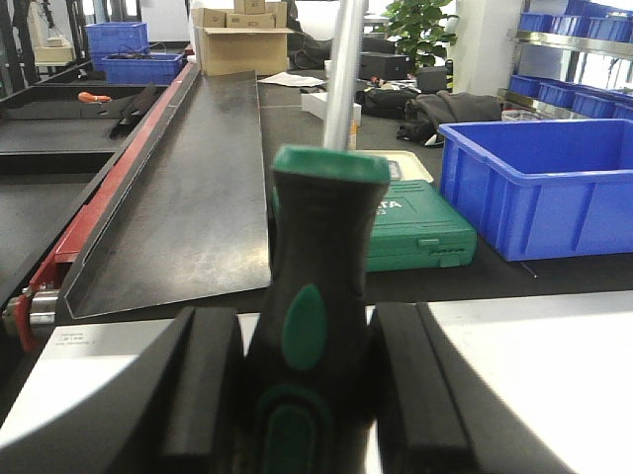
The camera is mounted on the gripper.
The point at 243,360 sits 10 cm from the camera.
Of the point at 343,454 and the point at 497,325, the one nearer the lens is the point at 343,454.
The screwdriver located at 326,227 and the point at 476,429 are 4 cm apart.
The point at 32,208 lies at a distance from the point at 243,360 of about 140 cm.
